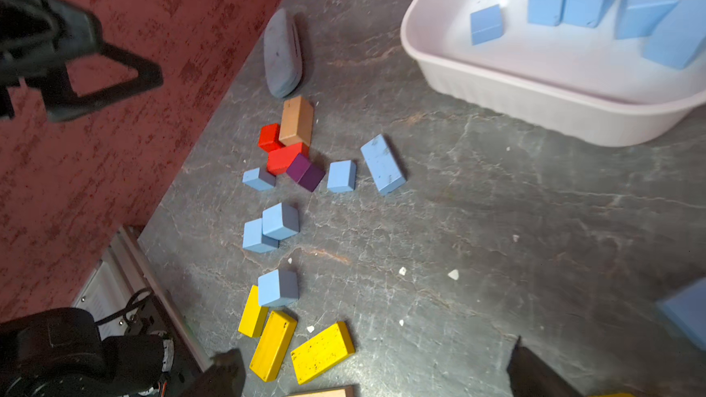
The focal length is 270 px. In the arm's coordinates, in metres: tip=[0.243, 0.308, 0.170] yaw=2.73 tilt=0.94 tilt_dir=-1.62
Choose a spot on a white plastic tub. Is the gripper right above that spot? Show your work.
White plastic tub: at (565, 78)
Where the gripper would land: (459, 349)
Gap right in the image ~ 0.121 m
Gap up in the image ~ 0.213 m
Image right, in the arm's axes = (cos(yaw), sin(yaw)) = (cos(2.73), sin(2.73)) = (-0.916, 0.400)
Image up, in the arm's axes = (-sin(yaw), cos(yaw)) = (-0.400, -0.916)
Move = gap right * image right + gap up * image up = 0.121 * (-0.916, 0.400) + 0.213 * (-0.400, -0.916) = (-0.196, -0.147) m
Target = tip + move = (0.243, 0.308) + (-0.196, -0.147) = (0.047, 0.161) m
Length of the move = sqrt((-0.196)**2 + (-0.147)**2) = 0.245 m
Lined up (within 0.02 m)? 0.245 >= 0.02, so no
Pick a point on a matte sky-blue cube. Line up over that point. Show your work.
Matte sky-blue cube: at (341, 182)
Where the gripper would land: (459, 349)
Gap right in the image ~ -0.108 m
Gap up in the image ~ 0.159 m
Image right, in the arm's axes = (cos(yaw), sin(yaw)) = (cos(2.73), sin(2.73)) = (-0.916, 0.400)
Image up, in the arm's axes = (-sin(yaw), cos(yaw)) = (-0.400, -0.916)
Move = gap right * image right + gap up * image up = -0.108 * (-0.916, 0.400) + 0.159 * (-0.400, -0.916) = (0.035, -0.189) m
Target = tip + move = (0.243, 0.308) + (0.035, -0.189) = (0.278, 0.119) m
Length of the move = sqrt(0.035**2 + (-0.189)**2) = 0.192 m
Lined up to begin with (within 0.02 m)? 0.192 >= 0.02, so no
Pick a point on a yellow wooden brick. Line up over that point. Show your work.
Yellow wooden brick: at (327, 349)
Where the gripper would land: (459, 349)
Gap right in the image ~ -0.118 m
Gap up in the image ~ -0.002 m
Image right, in the arm's axes = (cos(yaw), sin(yaw)) = (cos(2.73), sin(2.73)) = (-0.916, 0.400)
Image up, in the arm's axes = (-sin(yaw), cos(yaw)) = (-0.400, -0.916)
Move = gap right * image right + gap up * image up = -0.118 * (-0.916, 0.400) + (-0.002) * (-0.400, -0.916) = (0.109, -0.045) m
Target = tip + move = (0.243, 0.308) + (0.109, -0.045) = (0.352, 0.263) m
Length of the move = sqrt(0.109**2 + (-0.045)**2) = 0.118 m
Lined up to begin with (within 0.02 m)? 0.118 >= 0.02, so no
